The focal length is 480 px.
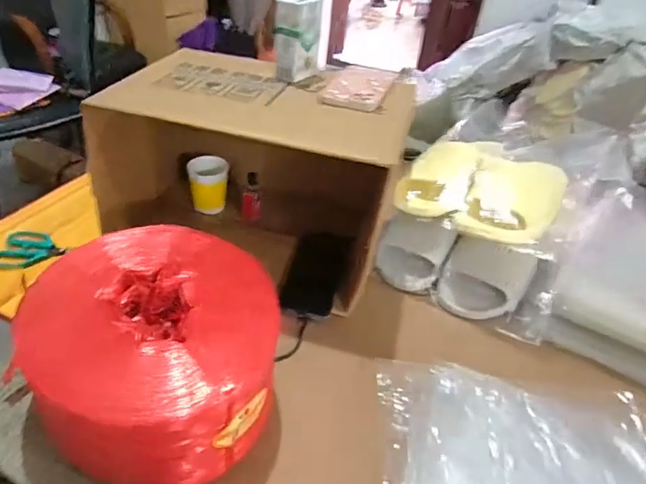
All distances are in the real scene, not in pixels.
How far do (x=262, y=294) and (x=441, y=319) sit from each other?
34.3 cm

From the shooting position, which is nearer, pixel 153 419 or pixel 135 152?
pixel 153 419

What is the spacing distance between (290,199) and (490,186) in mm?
299

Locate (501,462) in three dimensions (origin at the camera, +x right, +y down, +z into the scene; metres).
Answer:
(0.188, 0.237, 0.535)

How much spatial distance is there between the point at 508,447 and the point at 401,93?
0.47 metres

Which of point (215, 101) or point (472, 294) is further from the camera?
point (472, 294)

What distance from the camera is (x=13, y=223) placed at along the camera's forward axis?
81.8 cm

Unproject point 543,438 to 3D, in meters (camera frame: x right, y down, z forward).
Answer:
(0.244, 0.221, 0.565)

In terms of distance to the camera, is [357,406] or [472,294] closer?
[357,406]

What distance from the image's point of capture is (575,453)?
55.4 centimetres

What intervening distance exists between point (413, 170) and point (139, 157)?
440 mm

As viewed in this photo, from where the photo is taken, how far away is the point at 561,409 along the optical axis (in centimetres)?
60.2

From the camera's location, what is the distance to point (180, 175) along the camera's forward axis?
832 millimetres

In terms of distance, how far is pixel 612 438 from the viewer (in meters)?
0.58

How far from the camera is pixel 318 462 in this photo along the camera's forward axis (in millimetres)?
578

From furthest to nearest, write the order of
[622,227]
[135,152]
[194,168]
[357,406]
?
[622,227], [194,168], [135,152], [357,406]

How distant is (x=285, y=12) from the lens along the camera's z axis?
70.4 centimetres

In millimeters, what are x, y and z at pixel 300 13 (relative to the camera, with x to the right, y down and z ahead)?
(-35, -323, 693)

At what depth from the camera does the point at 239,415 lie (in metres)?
0.45

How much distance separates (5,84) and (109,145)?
159.4 centimetres

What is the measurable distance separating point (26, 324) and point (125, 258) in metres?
0.14

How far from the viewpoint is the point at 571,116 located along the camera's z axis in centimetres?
262.7

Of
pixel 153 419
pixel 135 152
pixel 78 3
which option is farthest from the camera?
pixel 78 3
